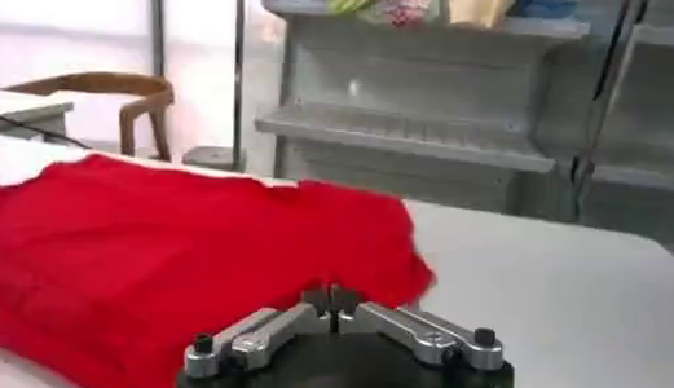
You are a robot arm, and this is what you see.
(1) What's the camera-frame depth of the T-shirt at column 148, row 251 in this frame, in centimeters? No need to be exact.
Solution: 41 cm.
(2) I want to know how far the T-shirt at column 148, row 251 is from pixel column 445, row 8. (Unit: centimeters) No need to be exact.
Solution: 104 cm.
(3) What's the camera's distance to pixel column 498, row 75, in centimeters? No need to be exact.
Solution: 151 cm.
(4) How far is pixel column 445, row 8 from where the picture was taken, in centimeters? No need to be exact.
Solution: 116 cm.
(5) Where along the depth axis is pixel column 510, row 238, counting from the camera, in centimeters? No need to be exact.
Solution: 55 cm.
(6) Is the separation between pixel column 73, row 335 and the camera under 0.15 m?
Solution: No.
